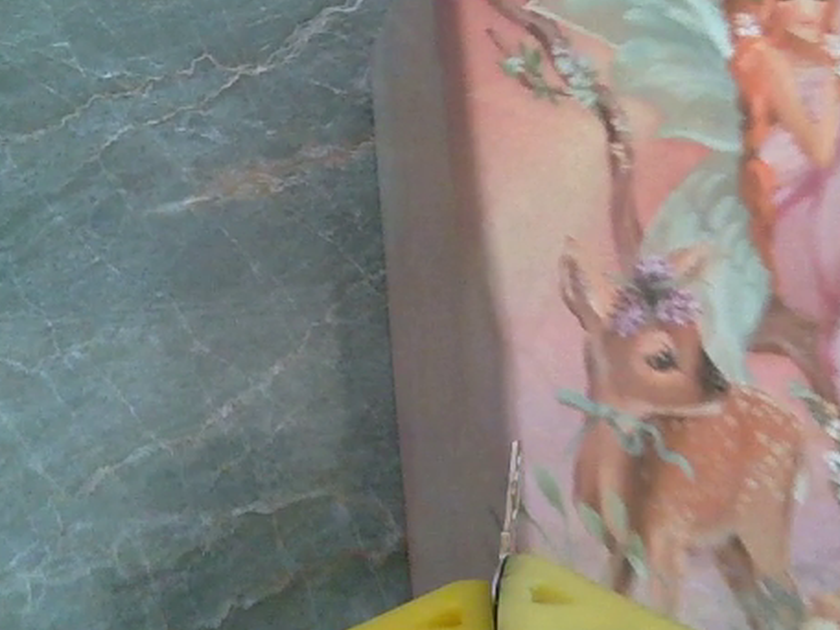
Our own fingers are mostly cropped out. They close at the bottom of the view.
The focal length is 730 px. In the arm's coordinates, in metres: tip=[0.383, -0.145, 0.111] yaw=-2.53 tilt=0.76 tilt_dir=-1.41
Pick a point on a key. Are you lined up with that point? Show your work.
Key: at (509, 509)
Spot straight below the gripper: (355, 548)
Error right in the picture ≈ 0.007 m
Error up in the picture ≈ 0.011 m
Picture right, in the arm's axes = (cos(yaw), sin(yaw)) = (cos(-2.53), sin(-2.53)) = (-0.819, -0.574)
Picture up, in the arm's axes = (-sin(yaw), cos(yaw)) = (0.574, -0.819)
Move = error right × picture right + error up × picture up = 0.007 × (-0.819, -0.574) + 0.011 × (0.574, -0.819) = (0.001, -0.013) m
New position = tip + move = (0.383, -0.145) + (0.001, -0.013) = (0.384, -0.158) m
Length of the move = √(0.001² + (-0.013)²) = 0.013 m
Lined up (within 0.02 m)? 0.013 < 0.02, so yes
